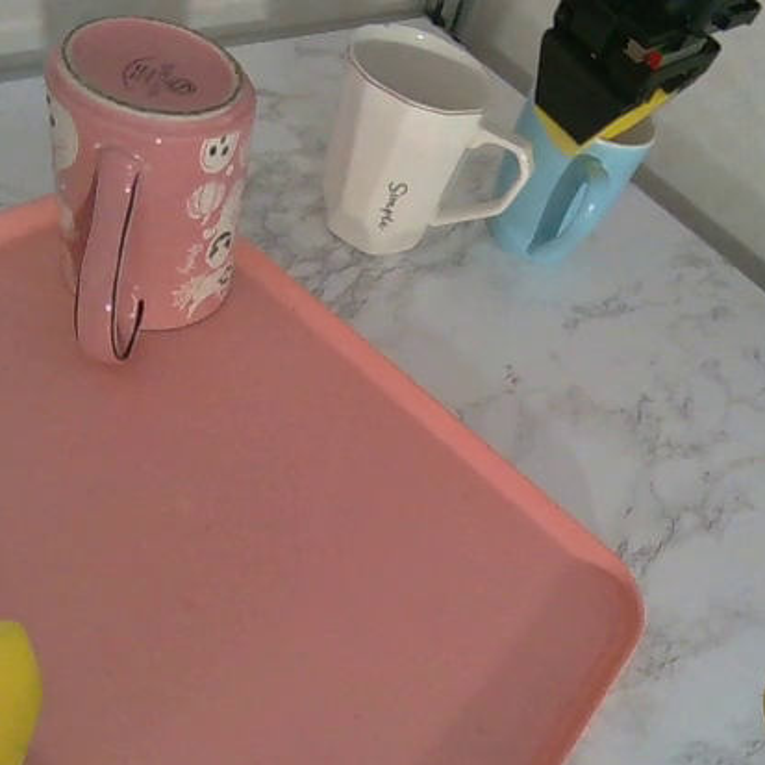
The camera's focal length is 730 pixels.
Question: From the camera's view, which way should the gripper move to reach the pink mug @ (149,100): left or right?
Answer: Left.

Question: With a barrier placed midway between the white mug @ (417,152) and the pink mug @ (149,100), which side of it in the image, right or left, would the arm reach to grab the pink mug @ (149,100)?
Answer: Left.

